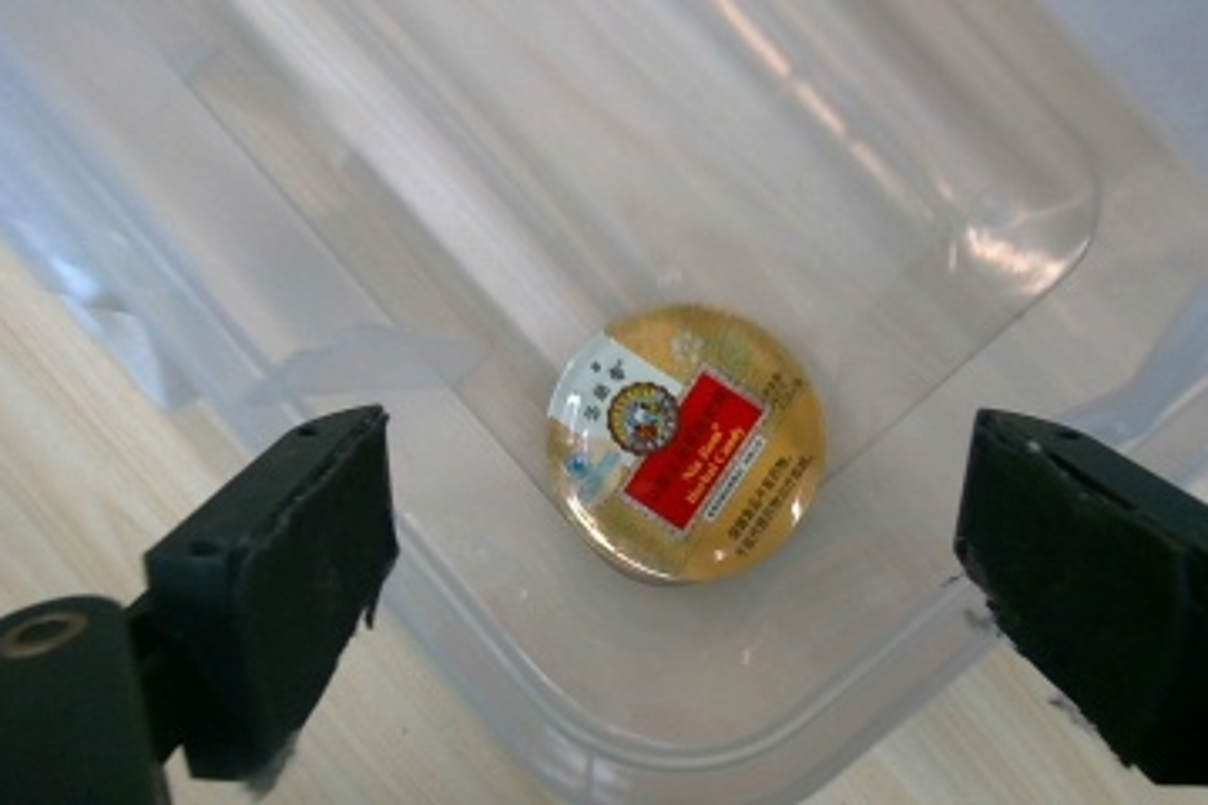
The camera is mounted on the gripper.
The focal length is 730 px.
**To grasp the small round gold tin seen at (x=686, y=441), what opening width is needed?
(A) 67 millimeters
(B) 147 millimeters
(C) 31 millimeters**
A

**Estimate depth: the small round gold tin seen at (x=686, y=441).
(A) 179 millimeters
(B) 83 millimeters**
A

